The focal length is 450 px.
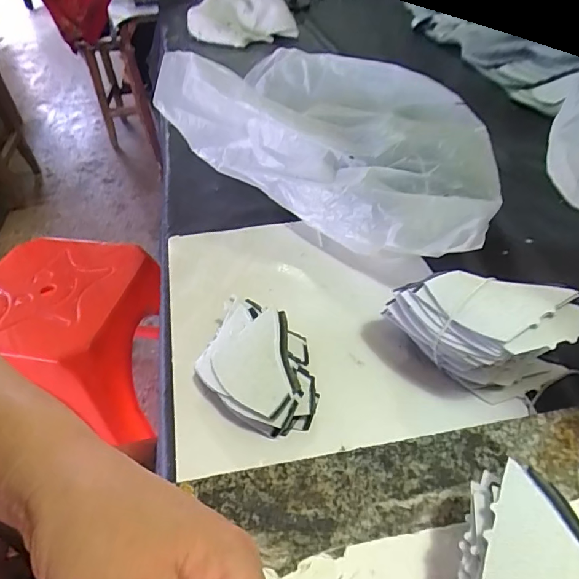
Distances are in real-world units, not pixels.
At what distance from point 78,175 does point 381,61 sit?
6.583 ft

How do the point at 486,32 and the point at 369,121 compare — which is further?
the point at 486,32

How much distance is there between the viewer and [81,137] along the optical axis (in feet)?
8.126

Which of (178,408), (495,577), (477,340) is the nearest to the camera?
(495,577)

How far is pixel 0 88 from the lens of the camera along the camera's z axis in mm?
2270

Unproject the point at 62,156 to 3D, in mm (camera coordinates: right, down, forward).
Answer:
(-1194, -699, 2388)

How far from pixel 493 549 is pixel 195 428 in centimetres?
20.9

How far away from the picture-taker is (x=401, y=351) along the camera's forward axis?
0.382m

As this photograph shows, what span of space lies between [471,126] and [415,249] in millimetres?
190

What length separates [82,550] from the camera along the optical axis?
160 mm

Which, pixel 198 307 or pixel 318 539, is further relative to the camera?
pixel 198 307

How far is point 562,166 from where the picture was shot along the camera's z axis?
339 mm

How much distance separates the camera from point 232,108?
552 millimetres

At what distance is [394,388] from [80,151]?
7.993ft

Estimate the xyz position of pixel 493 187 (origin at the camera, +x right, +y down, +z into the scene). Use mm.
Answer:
(191, -96, 425)

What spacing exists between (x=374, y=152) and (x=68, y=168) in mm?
2252

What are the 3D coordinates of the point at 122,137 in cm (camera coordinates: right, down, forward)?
(-90.7, -82.4, 245.9)

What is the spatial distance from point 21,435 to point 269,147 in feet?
1.416

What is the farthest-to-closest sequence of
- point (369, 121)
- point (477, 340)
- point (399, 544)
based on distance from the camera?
1. point (369, 121)
2. point (477, 340)
3. point (399, 544)

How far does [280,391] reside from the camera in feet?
1.064

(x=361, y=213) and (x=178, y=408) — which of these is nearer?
(x=178, y=408)

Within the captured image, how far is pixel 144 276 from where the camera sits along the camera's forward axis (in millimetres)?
889

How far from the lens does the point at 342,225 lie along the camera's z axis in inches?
17.76
